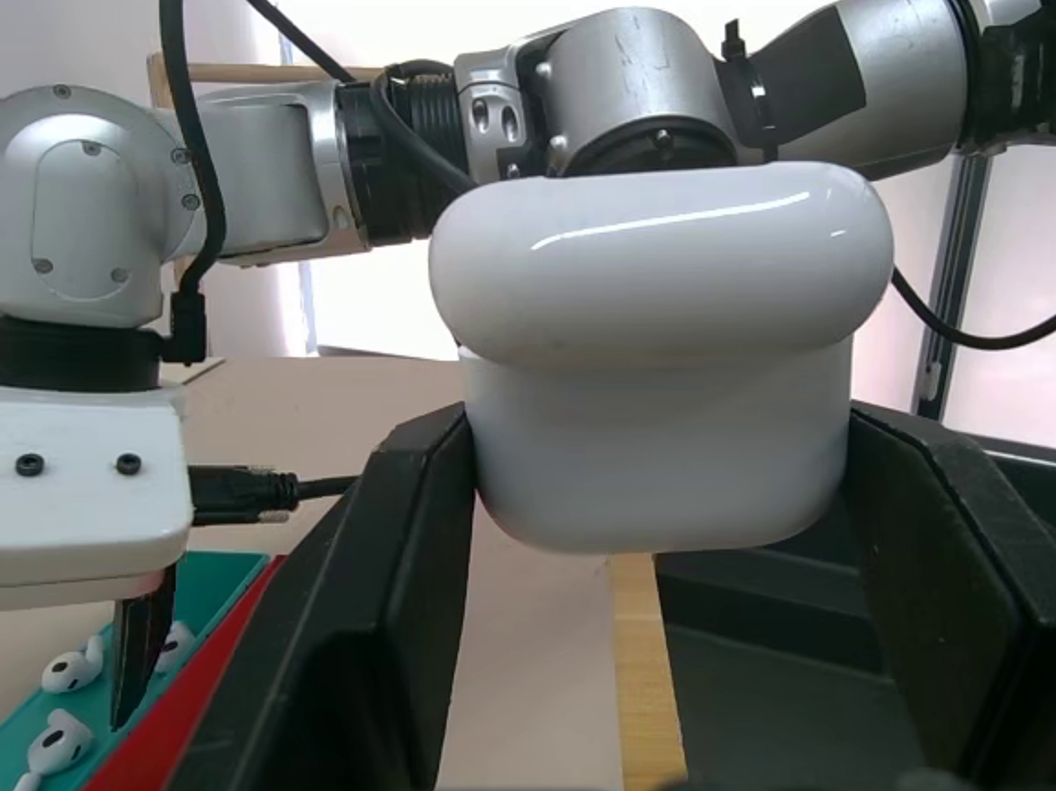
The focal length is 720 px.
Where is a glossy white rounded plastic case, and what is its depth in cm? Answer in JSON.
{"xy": [652, 323], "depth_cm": 7.7}
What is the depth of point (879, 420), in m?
0.088
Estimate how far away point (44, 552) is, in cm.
16.0
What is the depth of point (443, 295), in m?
0.080
